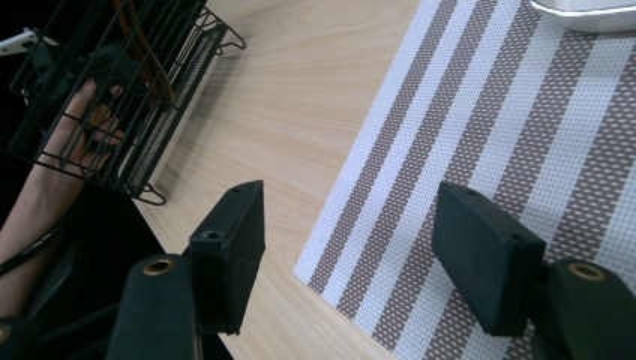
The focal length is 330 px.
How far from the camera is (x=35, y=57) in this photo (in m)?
0.412

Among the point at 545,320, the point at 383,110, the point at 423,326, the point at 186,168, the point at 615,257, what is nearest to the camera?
the point at 545,320

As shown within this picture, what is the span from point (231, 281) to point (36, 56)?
1.686 ft

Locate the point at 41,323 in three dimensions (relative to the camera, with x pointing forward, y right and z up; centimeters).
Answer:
(38.6, -32.9, -17.1)

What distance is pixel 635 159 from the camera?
3.93 inches

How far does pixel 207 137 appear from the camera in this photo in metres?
0.340

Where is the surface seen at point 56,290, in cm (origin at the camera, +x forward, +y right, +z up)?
(37.9, -30.6, -12.9)

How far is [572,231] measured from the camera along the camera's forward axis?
0.104 metres

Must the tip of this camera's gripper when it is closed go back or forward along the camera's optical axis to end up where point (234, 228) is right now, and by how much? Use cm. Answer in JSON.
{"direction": "back", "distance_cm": 3.7}

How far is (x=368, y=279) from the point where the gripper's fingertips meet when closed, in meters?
0.054

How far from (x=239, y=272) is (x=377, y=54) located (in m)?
0.171

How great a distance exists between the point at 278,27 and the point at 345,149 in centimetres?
19.5

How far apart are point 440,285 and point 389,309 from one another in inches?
0.96

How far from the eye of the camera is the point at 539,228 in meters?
0.110

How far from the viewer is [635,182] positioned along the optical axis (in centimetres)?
9.8

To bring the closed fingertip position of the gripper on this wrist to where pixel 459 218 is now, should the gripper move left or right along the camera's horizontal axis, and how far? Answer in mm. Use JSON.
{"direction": "right", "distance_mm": 28}

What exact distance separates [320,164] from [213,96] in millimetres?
227

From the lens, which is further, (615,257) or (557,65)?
(557,65)

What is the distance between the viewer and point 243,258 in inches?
3.18

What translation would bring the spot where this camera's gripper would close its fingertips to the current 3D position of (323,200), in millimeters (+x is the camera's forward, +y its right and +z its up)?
(75, -6, -5)

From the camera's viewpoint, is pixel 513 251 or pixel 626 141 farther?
pixel 626 141

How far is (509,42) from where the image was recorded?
0.472 ft

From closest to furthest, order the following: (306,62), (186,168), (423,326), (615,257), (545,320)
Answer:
(545,320)
(615,257)
(423,326)
(306,62)
(186,168)

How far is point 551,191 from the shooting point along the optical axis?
0.366ft

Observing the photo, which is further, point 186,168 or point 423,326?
point 186,168

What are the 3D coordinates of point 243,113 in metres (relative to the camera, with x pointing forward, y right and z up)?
(0.302, -0.068, 0.062)

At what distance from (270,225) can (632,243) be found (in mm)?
169
